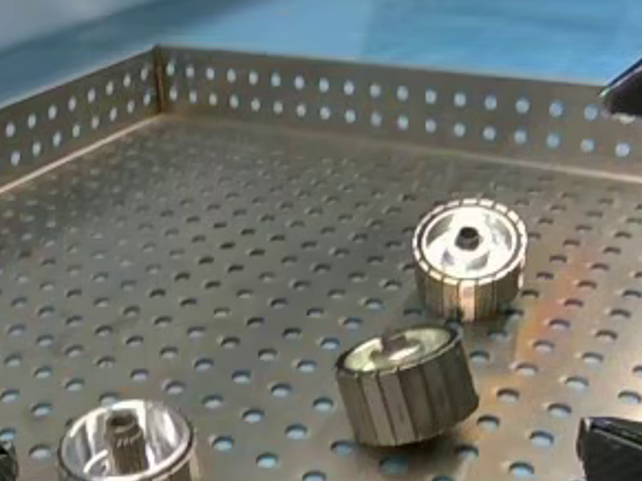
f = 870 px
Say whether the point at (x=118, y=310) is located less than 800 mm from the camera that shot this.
yes

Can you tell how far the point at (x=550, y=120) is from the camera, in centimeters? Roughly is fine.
about 43 cm

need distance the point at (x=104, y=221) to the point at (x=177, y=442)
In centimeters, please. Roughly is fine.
about 20 cm

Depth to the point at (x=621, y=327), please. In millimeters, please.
about 305 mm

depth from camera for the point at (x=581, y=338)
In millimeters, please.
about 299 mm

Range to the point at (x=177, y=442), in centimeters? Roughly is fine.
about 22 cm

